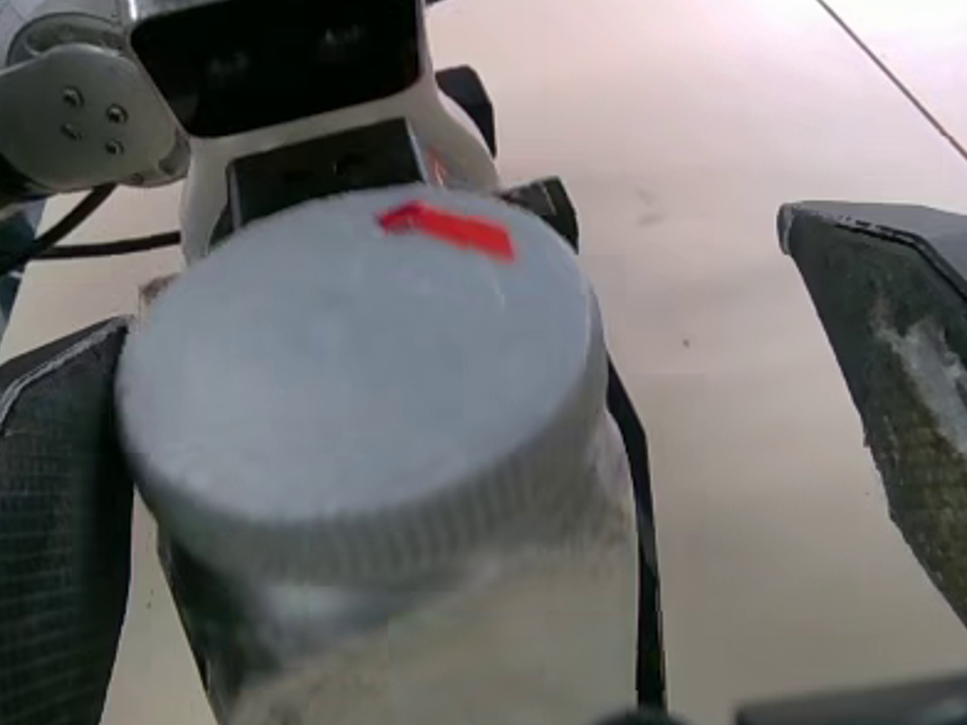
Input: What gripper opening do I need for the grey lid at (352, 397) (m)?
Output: 0.044 m
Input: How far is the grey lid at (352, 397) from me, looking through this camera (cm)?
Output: 8.8 cm
